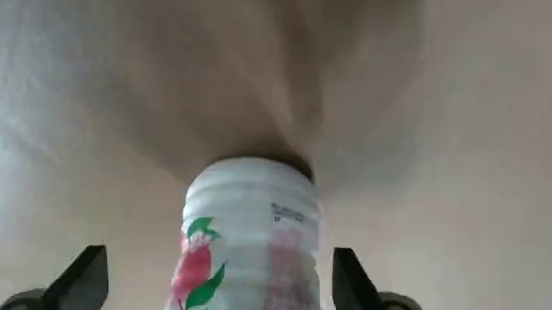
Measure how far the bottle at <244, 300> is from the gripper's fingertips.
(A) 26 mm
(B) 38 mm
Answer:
A
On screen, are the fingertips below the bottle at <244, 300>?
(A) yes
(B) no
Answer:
B
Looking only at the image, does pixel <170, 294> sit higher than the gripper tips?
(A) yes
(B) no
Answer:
B
